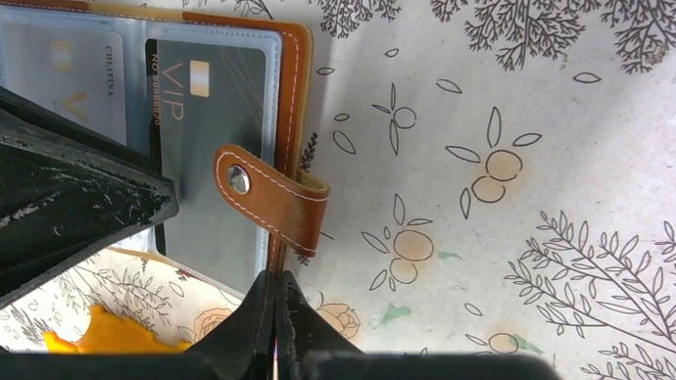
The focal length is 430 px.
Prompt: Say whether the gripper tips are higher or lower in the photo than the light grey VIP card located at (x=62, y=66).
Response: In the photo, the gripper tips appear lower than the light grey VIP card located at (x=62, y=66).

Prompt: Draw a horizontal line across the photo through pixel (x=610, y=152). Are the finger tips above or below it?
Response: The finger tips appear below pixel (x=610, y=152) in the photo.

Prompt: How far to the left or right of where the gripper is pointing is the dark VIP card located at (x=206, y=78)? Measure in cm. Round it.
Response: About 2 centimeters left, I think.

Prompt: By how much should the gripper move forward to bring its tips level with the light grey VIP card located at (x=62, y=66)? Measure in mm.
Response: Approximately 72 millimeters.

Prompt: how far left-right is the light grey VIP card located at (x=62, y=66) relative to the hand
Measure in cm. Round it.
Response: About 8 centimeters left, I think.

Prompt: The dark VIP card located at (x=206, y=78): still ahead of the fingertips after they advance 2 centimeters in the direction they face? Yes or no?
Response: Yes

